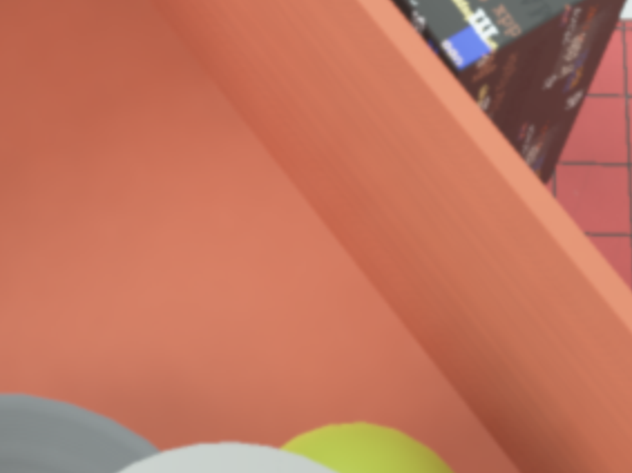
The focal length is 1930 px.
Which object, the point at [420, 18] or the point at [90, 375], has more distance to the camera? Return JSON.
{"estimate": "point at [90, 375]"}
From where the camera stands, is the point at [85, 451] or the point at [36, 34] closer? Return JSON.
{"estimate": "point at [85, 451]"}
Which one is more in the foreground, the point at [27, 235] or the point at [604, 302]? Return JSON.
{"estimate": "point at [604, 302]"}
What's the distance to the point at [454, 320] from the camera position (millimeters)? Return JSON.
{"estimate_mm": 629}
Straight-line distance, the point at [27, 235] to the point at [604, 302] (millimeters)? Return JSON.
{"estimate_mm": 250}
